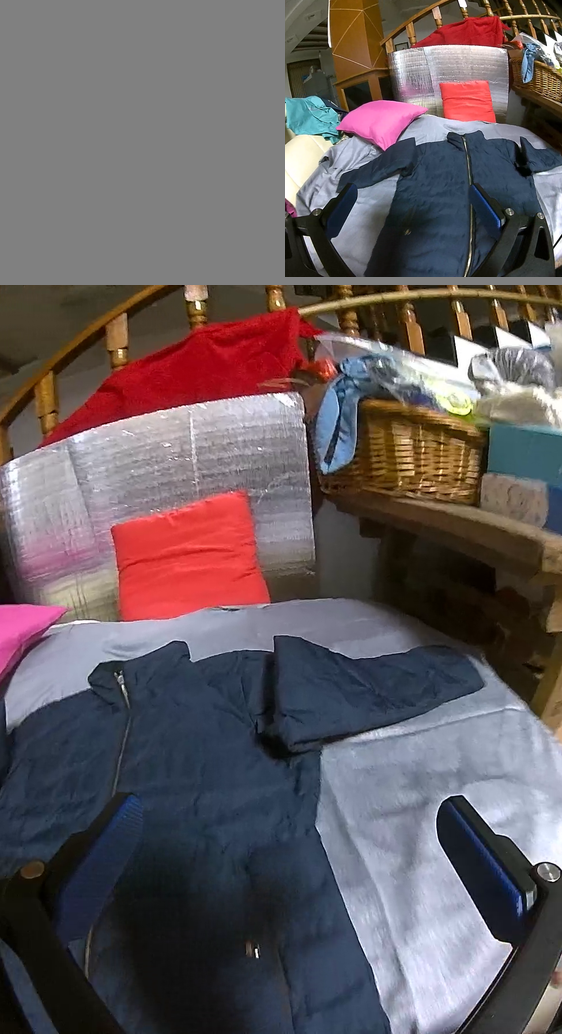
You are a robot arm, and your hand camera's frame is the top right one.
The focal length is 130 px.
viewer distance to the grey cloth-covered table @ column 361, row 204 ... 356 mm
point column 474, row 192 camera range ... 98 mm
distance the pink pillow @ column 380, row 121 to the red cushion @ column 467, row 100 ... 651 mm
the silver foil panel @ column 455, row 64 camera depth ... 913 mm
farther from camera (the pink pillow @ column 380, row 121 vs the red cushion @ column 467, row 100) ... The red cushion
